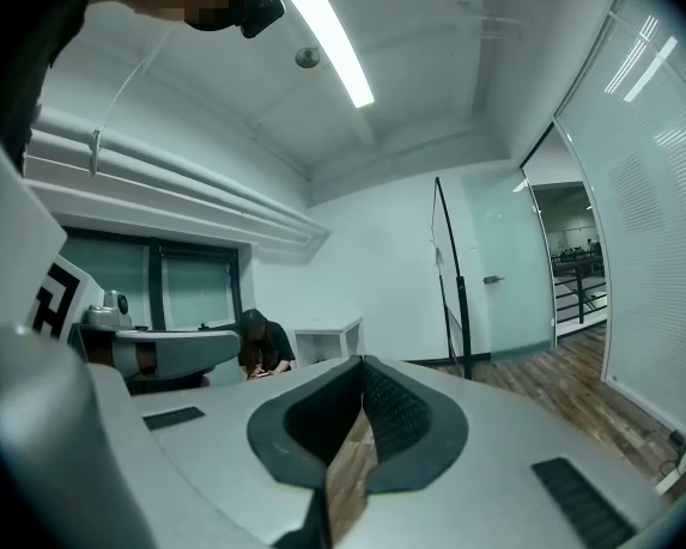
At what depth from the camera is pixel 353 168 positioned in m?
2.577

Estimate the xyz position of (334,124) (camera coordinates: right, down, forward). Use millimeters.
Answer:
(-159, -2080, 2077)

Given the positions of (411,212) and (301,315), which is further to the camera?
(301,315)

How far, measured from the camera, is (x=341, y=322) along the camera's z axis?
88.99 inches

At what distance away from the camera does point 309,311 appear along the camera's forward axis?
277.7cm

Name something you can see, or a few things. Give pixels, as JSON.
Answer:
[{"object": "whiteboard", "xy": [451, 278]}]

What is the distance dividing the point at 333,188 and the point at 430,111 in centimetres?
190.7

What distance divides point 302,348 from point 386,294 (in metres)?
1.410

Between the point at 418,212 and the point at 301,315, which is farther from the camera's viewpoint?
the point at 301,315

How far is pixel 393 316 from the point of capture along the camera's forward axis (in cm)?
227.7

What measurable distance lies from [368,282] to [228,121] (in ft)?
8.969

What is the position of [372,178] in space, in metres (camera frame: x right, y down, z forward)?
(0.427, -1.424, 2.452)

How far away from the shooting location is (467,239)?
185.1 cm

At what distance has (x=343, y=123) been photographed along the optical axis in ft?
6.793

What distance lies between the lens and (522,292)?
1.537 meters

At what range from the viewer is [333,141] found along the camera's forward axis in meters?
2.396

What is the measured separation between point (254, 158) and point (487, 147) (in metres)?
3.153

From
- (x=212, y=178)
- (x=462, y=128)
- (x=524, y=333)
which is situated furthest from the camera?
(x=462, y=128)
